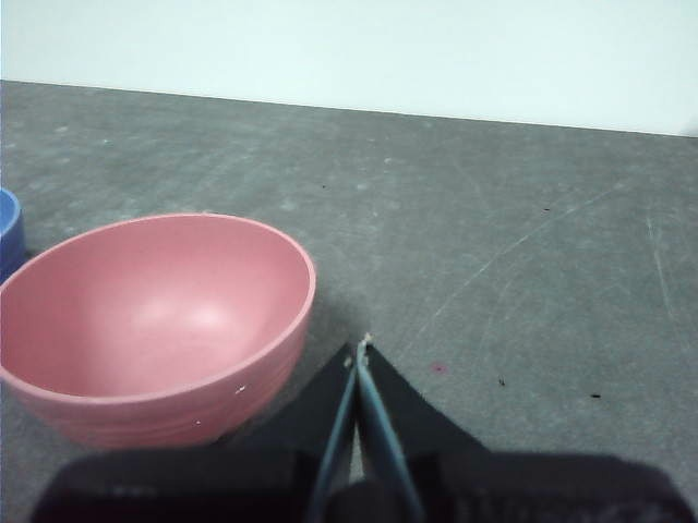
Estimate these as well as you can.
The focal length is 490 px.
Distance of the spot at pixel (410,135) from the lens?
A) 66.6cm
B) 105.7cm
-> A
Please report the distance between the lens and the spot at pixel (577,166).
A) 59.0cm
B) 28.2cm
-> A
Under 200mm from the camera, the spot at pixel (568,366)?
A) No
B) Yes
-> A
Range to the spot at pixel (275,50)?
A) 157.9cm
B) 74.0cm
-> B
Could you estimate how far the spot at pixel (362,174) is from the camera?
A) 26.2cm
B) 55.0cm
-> B
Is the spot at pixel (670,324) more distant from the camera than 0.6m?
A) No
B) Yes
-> A
